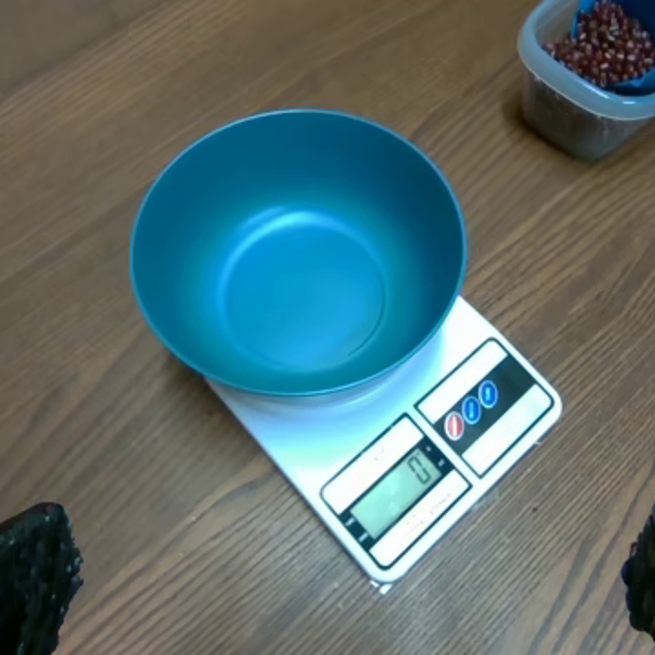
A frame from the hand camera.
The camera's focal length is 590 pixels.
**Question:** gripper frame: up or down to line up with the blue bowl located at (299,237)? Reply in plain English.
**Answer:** In gripper coordinates, the vertical direction toward the blue bowl located at (299,237) is down.

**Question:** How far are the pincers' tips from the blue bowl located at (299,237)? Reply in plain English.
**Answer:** The blue bowl located at (299,237) sits 29.1 cm from the gripper's fingertips.

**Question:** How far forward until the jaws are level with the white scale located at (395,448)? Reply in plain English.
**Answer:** Along the tool axis, the white scale sits beyond the tool tip by 19.9 cm.

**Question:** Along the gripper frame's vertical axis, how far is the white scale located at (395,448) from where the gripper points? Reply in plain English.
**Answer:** The TCP, moving up or down in the gripper's frame to center on the white scale located at (395,448), needs to go 13.5 cm down.

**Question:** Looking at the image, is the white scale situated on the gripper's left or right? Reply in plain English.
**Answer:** With the gripper as reference, the white scale sits to the right.

